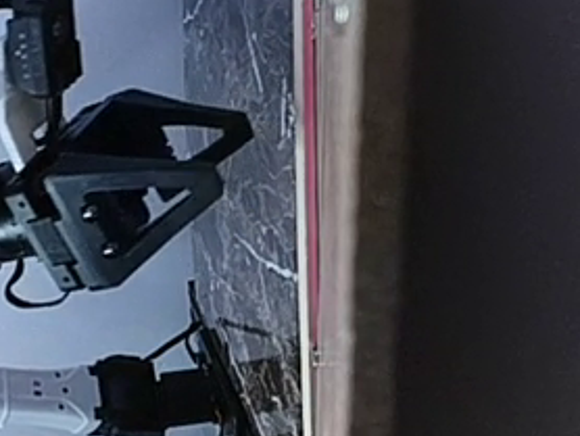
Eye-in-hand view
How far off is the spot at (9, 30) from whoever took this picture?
I'd say 0.319 m.
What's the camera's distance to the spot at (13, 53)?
Estimated at 0.324 m.
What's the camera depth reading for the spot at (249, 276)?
Close to 0.585 m.
